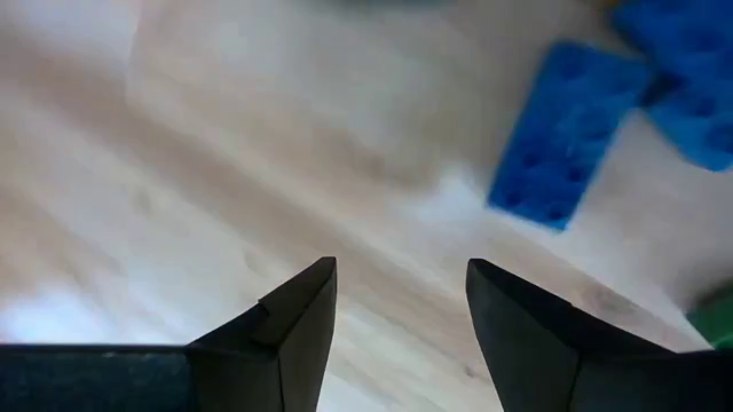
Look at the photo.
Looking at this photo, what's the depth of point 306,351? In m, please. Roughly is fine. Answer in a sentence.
The depth of point 306,351 is 0.07 meters.
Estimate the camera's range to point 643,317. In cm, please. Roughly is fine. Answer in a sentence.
Point 643,317 is at a depth of 17 centimeters.
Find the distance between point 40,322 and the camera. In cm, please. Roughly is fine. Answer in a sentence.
From the lens, point 40,322 is about 28 centimeters away.
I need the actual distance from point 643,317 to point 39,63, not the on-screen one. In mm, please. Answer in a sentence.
Point 643,317 and point 39,63 are 337 millimeters apart.
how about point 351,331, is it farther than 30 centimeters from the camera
No
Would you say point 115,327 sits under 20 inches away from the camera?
Yes
